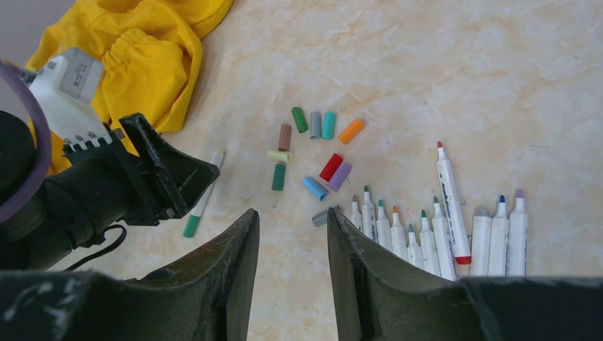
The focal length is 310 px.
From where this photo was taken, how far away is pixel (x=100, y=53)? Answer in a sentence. Along the camera's viewing axis, pixel (x=100, y=53) is 0.455m out.
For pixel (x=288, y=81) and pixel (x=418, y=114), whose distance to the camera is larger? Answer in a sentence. Of the two, pixel (x=288, y=81) and pixel (x=418, y=114), the farther is pixel (x=288, y=81).
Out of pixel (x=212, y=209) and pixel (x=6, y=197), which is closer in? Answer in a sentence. Between pixel (x=212, y=209) and pixel (x=6, y=197), the lens is nearest to pixel (x=6, y=197).
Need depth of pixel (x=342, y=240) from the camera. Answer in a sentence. The distance between the camera and pixel (x=342, y=240) comes out to 0.102m.
